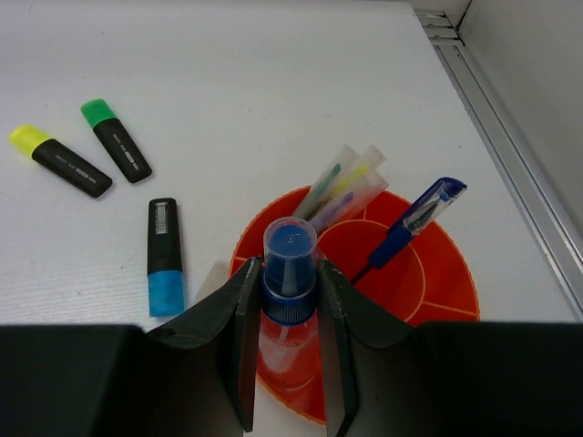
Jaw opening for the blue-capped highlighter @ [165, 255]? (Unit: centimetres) The blue-capped highlighter @ [165, 255] is roughly 2.6 centimetres across.
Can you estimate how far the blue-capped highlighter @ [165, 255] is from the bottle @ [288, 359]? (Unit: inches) Measured in 3D, the distance from the bottle @ [288, 359] to the blue-capped highlighter @ [165, 255] is 6.7 inches.
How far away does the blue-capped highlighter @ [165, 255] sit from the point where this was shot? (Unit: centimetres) The distance from the camera to the blue-capped highlighter @ [165, 255] is 28.7 centimetres.
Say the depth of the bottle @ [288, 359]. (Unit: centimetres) From where the picture was taken, the bottle @ [288, 359] is about 15.1 centimetres away.
